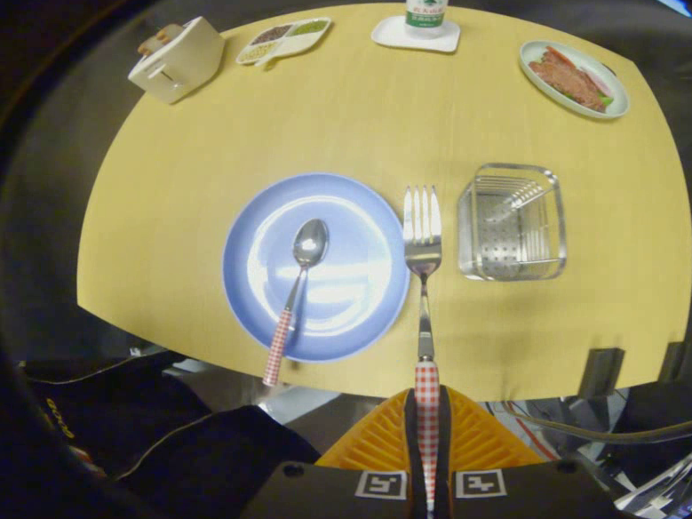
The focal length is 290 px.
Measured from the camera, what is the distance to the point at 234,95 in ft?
1.215

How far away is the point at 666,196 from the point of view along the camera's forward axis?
22.4cm

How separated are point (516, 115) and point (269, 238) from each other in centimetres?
35.3

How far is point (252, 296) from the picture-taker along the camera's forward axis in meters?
0.312

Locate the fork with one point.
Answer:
(424, 241)

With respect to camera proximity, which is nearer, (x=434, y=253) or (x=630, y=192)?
(x=434, y=253)

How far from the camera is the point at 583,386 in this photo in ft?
0.728

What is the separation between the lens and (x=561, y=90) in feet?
0.840

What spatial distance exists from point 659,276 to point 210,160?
0.650 metres

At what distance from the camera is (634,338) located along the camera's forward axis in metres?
0.218

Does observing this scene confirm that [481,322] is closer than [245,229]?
Yes

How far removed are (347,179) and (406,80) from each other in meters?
0.204

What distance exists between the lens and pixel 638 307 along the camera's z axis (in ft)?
0.732

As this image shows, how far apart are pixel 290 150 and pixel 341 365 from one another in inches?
11.36

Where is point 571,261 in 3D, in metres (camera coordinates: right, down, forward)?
(0.250, -0.001, 0.256)

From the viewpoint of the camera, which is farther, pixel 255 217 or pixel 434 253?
pixel 255 217

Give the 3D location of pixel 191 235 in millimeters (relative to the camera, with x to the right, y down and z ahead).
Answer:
(-209, -38, 346)

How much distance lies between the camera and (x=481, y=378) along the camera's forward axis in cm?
26.2
